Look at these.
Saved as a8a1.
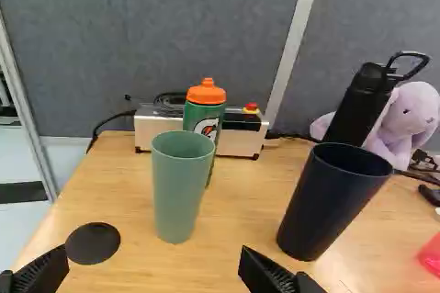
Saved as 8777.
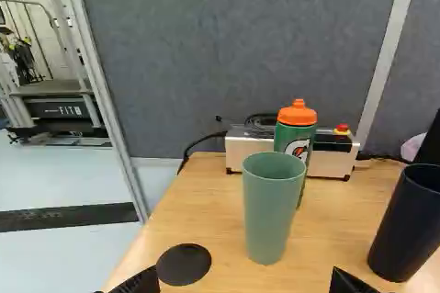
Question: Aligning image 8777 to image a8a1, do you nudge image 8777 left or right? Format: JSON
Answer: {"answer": "left"}

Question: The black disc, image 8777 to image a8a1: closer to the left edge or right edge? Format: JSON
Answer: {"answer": "left edge"}

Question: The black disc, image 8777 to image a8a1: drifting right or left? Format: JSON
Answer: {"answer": "left"}

